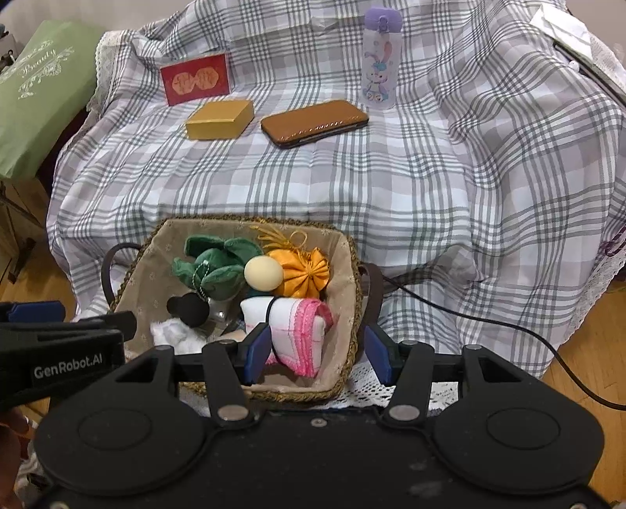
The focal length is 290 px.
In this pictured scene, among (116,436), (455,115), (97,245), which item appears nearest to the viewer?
(116,436)

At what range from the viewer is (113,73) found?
1.403 ft

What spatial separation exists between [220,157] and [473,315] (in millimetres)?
395

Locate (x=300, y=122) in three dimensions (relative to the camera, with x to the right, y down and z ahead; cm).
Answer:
(-3.1, -19.7, 38.9)

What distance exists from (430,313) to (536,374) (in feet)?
0.540

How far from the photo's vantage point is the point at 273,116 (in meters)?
0.400

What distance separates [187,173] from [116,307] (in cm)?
20.5

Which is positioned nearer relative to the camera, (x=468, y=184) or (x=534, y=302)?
(x=534, y=302)

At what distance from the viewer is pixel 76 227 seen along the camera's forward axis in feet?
1.054

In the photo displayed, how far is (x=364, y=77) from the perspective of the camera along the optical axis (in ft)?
1.428

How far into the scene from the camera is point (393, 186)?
327 millimetres

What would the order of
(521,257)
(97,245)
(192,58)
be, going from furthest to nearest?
(192,58)
(97,245)
(521,257)

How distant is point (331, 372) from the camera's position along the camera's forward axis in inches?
8.58

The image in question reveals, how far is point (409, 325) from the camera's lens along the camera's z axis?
0.942ft

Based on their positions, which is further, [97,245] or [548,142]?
[97,245]

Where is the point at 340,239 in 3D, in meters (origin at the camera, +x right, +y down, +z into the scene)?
(0.020, -0.022, 0.313)

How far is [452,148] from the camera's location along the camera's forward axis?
368 mm

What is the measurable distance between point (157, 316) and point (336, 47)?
22.03 inches

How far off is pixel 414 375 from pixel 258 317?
0.198 metres

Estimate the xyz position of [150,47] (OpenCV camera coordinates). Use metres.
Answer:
(-0.390, -0.484, 0.449)

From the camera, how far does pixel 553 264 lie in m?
0.243

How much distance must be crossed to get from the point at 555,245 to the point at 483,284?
0.105 metres

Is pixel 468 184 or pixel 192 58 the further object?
pixel 192 58
